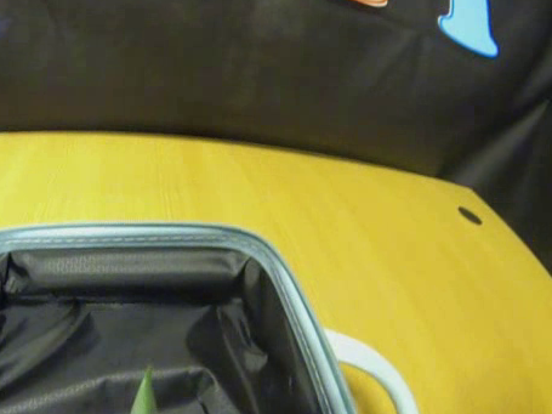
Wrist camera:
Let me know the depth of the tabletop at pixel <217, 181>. 49 cm.
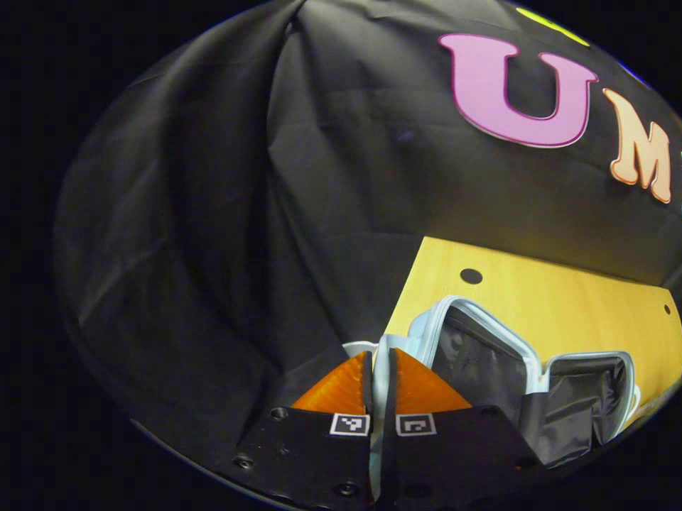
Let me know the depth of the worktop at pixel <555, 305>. 33 cm.
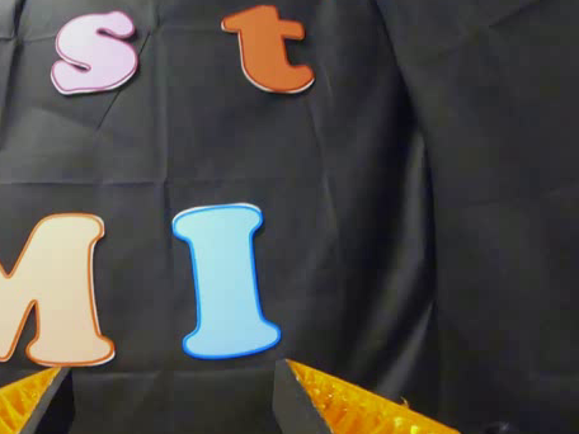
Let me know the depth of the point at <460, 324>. 78 cm.
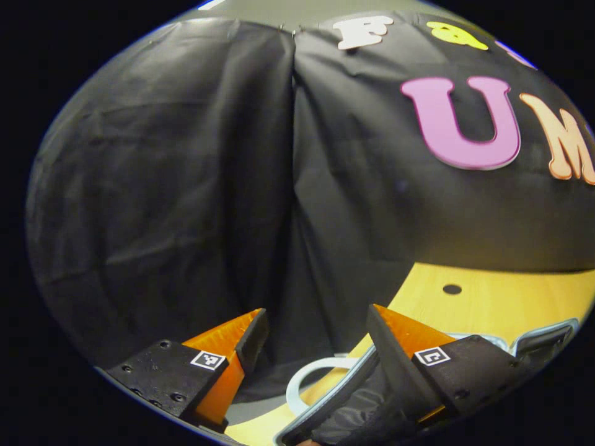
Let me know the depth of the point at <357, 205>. 59 cm.
